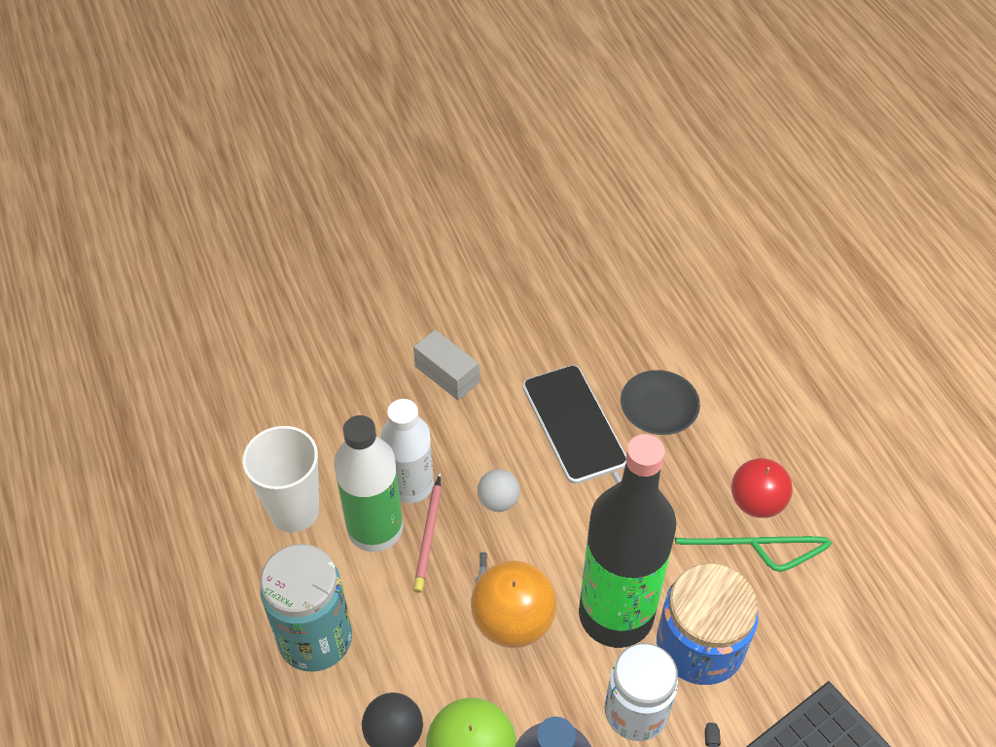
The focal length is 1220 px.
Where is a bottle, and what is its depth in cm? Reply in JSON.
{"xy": [627, 551], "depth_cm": 104.7}
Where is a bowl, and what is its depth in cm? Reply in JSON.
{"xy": [659, 402], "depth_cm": 137.1}
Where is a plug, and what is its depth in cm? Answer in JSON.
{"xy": [712, 734], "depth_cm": 113.8}
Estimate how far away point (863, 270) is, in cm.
149.4
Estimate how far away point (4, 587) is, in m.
1.238
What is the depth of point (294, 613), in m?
1.081
